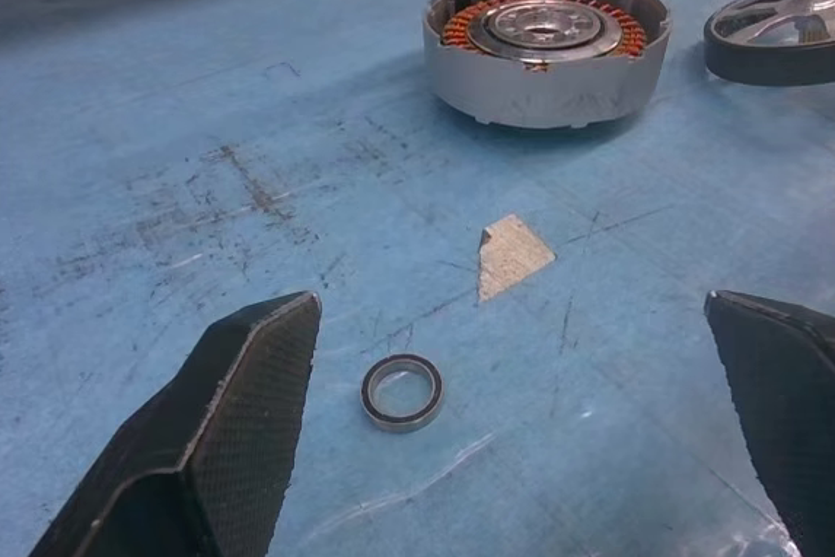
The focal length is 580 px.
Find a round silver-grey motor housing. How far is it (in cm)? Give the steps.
Location: (542, 67)
Edges: (426, 49), (665, 49)
Apparent span = 665 - 426 = 239 px
Real span ≈ 8.8 cm
Distance from the camera = focal length * real span / apparent span = 580 * 8.8 / 239 = 21.4 cm
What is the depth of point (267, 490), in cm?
7.9
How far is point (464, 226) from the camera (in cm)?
18.6
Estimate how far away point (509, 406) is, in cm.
13.9
